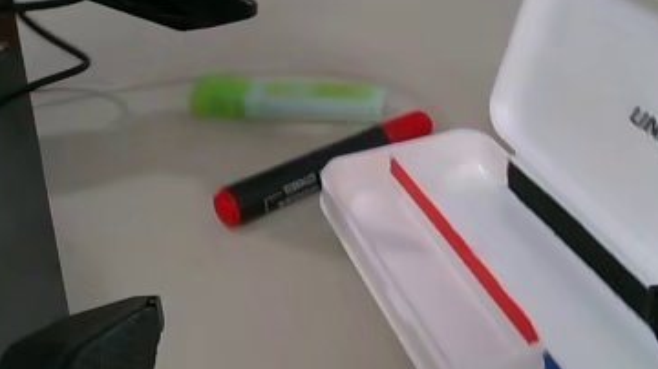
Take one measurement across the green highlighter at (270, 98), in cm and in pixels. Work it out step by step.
Physical size ≈ 10.7 cm
Edges: (191, 97), (384, 100)
Size in the image = sqrt((384 - 191)^2 + (100 - 97)^2) = 193 px
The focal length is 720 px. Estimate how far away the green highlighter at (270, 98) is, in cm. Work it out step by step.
Depth = focal length * physical size / size in the image = 720 * 10.7 / 193 = 39.9 cm
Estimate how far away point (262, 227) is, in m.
0.315
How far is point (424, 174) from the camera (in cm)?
33.0
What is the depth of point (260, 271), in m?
0.291
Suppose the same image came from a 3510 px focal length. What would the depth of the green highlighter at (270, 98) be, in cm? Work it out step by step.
Depth = focal length * physical size / size in the image = 3510 * 10.7 / 193 = 194.6 cm
